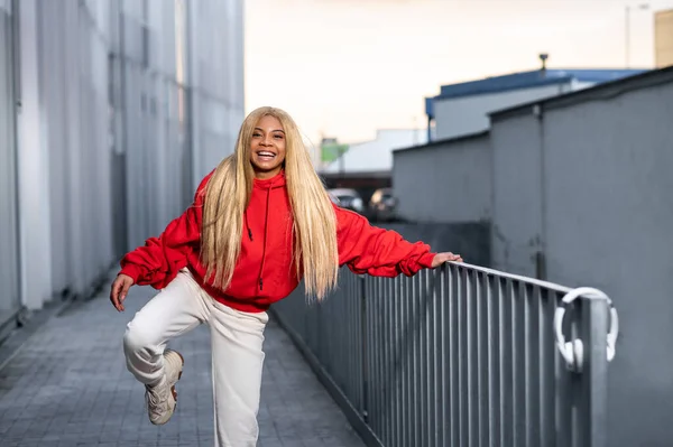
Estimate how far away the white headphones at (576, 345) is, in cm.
287.5
